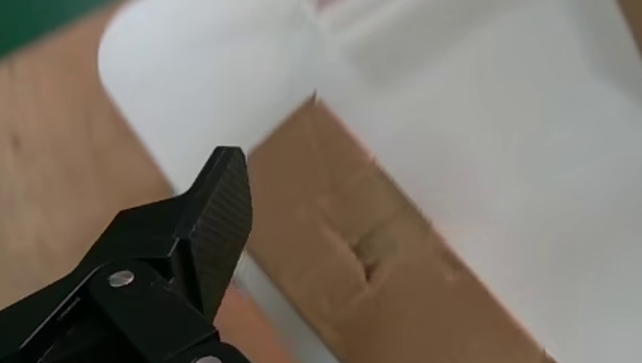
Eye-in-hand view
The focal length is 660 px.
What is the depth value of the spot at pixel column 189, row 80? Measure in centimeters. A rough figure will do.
50cm

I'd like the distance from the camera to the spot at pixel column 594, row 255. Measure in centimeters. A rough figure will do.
46cm

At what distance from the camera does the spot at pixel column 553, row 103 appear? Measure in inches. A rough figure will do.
19in

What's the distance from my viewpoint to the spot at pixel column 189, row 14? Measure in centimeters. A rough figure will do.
51cm

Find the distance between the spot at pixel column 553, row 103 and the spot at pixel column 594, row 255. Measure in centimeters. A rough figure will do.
12cm

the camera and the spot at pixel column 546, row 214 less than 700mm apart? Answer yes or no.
yes

